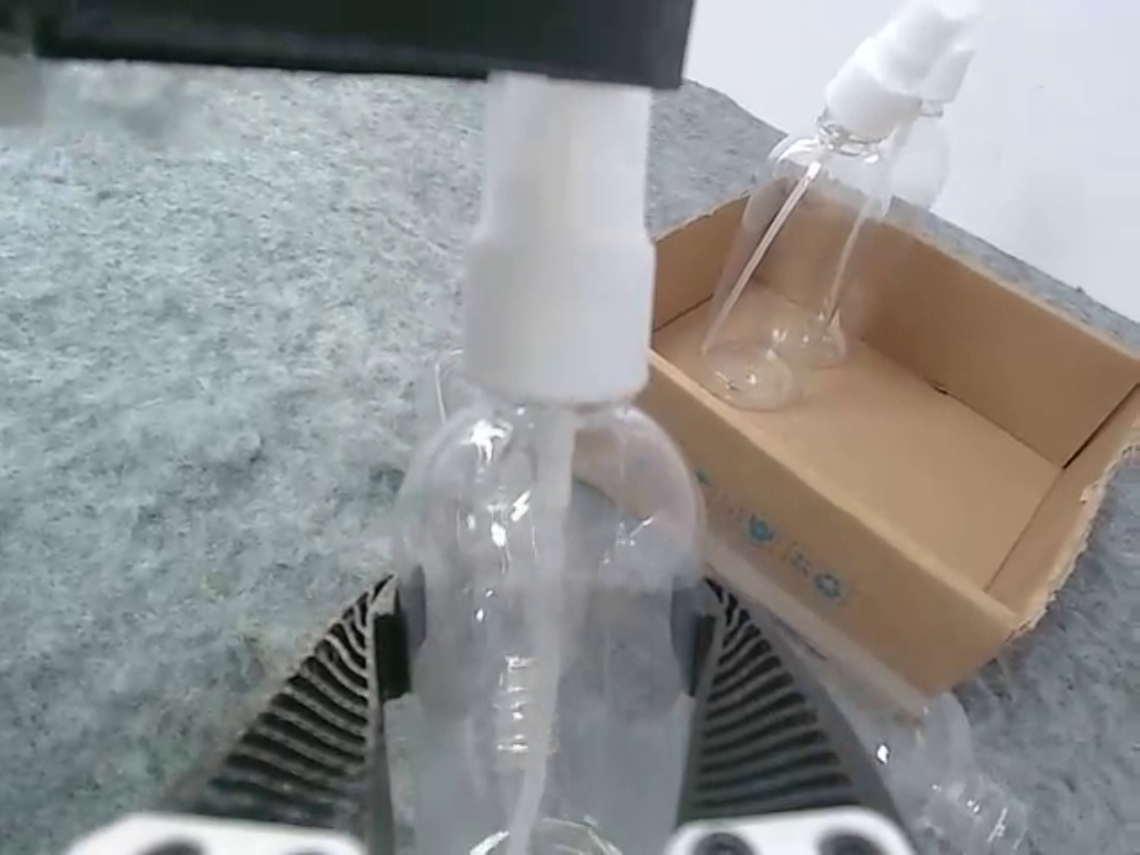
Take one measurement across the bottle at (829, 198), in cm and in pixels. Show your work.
Physical span ≈ 3.8 cm
Opposite edges: (767, 175), (880, 217)
Span in the image = √((880 - 767)² + (217 - 175)²) = 121 px
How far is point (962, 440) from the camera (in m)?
0.316
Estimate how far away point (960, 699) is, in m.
0.233
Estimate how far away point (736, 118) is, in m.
0.495
